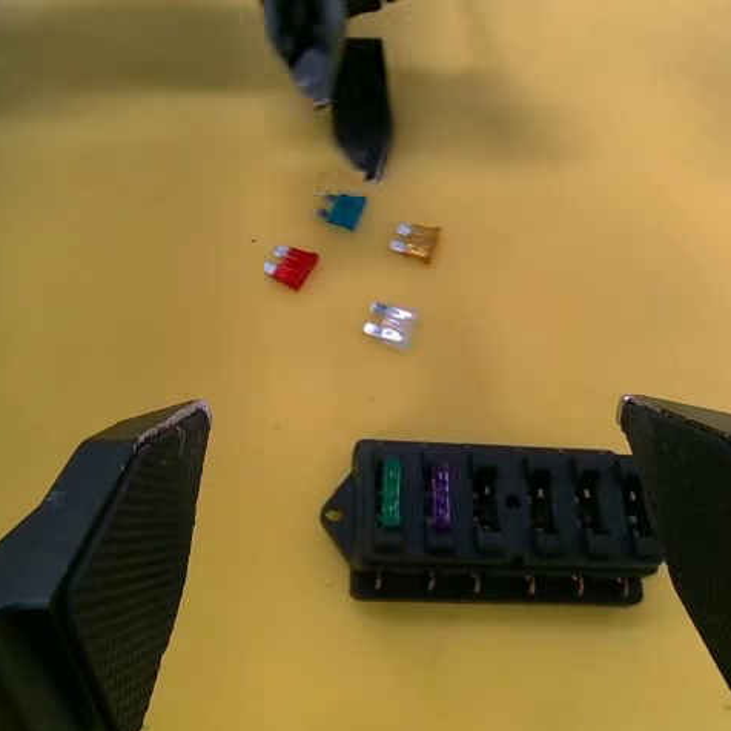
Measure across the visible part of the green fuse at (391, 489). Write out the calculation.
True span: about 2.1 cm
Endpoints: (391, 459), (391, 527)
Span in the image = 527 - 459 = 68 px
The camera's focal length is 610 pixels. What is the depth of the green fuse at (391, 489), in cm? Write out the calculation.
Distance = focal length * true span / span in the image = 610 * 2.1 / 68 = 18.8 cm
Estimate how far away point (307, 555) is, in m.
0.194
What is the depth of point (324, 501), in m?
0.203
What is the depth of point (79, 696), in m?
0.062
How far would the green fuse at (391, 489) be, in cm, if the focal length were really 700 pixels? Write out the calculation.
Distance = focal length * true span / span in the image = 700 * 2.1 / 68 = 21.6 cm
